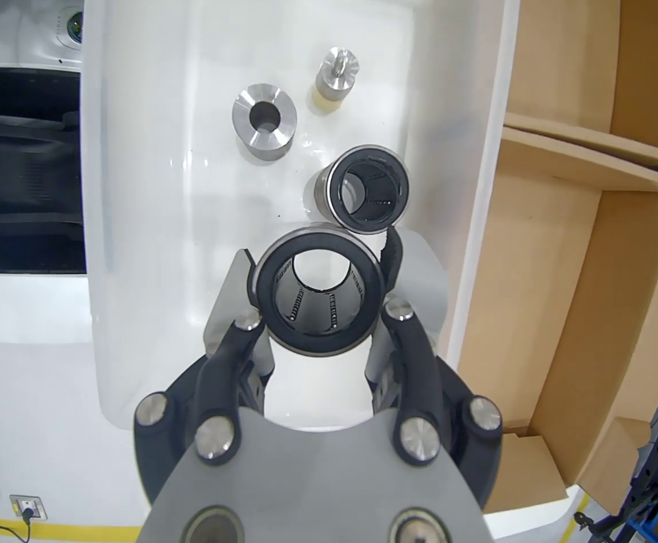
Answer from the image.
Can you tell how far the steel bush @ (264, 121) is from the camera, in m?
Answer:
Roughly 0.16 m from the viewpoint.
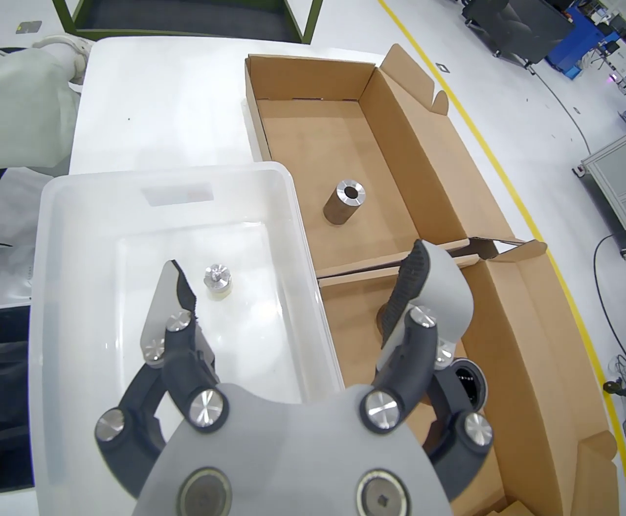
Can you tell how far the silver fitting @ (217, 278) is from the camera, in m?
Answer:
Roughly 0.22 m from the viewpoint.
